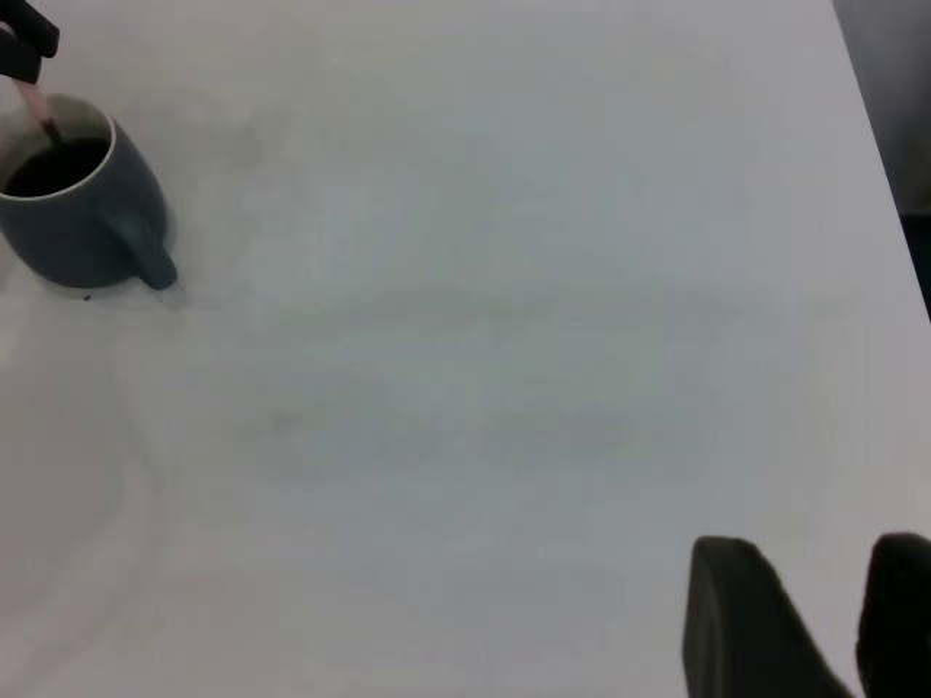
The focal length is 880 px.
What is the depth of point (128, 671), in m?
0.445
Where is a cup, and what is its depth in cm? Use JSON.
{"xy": [72, 220], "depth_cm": 50.1}
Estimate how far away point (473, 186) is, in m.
0.603
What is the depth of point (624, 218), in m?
0.592
